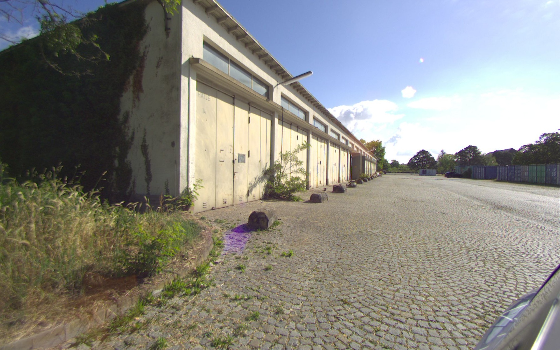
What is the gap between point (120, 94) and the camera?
308 inches

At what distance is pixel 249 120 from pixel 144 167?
443cm

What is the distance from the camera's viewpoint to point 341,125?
28.5 metres

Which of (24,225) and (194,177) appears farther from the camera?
(194,177)

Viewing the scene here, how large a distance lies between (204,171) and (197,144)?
787 millimetres

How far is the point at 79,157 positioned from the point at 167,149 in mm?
2802

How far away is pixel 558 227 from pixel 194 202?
10.3 metres

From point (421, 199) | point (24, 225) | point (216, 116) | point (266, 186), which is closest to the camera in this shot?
point (24, 225)

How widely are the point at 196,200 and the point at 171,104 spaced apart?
2538 mm

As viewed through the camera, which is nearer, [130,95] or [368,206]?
[130,95]

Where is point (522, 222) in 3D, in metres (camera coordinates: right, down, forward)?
(7.41, 1.48, 8.71)

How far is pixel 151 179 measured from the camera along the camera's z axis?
7.49 m

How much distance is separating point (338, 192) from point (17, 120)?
14389 mm

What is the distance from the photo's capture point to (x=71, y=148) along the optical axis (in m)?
8.36

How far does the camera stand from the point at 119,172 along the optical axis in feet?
26.0

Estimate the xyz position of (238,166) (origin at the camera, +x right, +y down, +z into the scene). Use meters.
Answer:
(-1.34, -0.16, 10.11)

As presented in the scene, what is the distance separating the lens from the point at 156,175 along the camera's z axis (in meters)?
7.43

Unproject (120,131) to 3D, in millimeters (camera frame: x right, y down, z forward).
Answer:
(-4221, -1052, 7834)

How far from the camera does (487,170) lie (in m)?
60.0

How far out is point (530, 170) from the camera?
42.0 meters

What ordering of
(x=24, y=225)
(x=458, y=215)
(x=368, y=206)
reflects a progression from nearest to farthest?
(x=24, y=225) < (x=458, y=215) < (x=368, y=206)

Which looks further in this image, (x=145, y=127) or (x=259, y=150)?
(x=259, y=150)

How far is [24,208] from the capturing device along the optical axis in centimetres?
370
